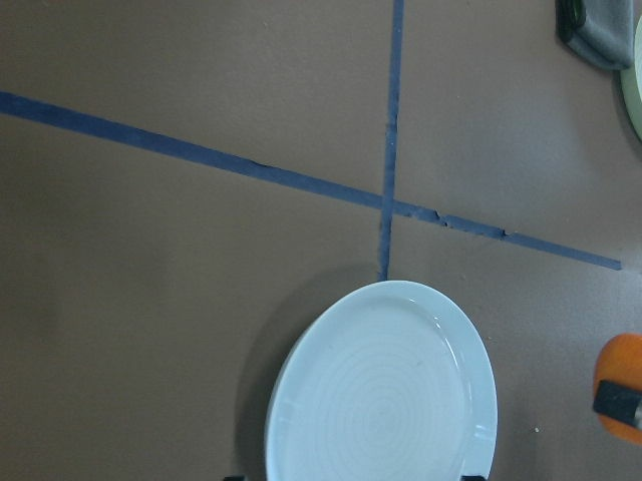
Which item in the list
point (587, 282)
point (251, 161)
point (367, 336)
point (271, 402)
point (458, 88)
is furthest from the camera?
point (587, 282)

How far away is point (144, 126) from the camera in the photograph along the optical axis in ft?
0.80

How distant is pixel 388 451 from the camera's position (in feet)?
1.02

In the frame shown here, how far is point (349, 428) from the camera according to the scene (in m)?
0.30

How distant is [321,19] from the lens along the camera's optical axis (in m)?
0.31

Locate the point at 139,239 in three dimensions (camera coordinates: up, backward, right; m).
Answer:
(0.002, -0.240, -0.093)

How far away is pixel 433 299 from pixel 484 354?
64 mm

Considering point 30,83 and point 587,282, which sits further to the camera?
point 587,282

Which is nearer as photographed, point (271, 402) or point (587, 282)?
point (271, 402)

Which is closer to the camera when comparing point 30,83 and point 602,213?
point 30,83

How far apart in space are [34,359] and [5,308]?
0.03 metres

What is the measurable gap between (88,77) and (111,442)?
0.591ft

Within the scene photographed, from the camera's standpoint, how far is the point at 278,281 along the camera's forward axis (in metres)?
0.28

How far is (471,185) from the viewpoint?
380 millimetres

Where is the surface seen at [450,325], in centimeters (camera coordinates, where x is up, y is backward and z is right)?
(-6.0, -33.9, 9.4)

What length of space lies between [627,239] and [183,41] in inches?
19.61

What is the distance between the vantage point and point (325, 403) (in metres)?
0.29

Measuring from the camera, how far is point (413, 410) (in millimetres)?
327

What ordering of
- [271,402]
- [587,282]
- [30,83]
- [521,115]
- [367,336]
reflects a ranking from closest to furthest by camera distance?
[30,83], [271,402], [367,336], [521,115], [587,282]

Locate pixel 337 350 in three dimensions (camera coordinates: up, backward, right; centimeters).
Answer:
(-6.8, -29.5, 1.0)

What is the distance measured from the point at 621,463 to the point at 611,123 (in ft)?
1.18

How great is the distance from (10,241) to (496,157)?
353 millimetres

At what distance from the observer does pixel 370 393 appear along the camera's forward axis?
1.010 ft
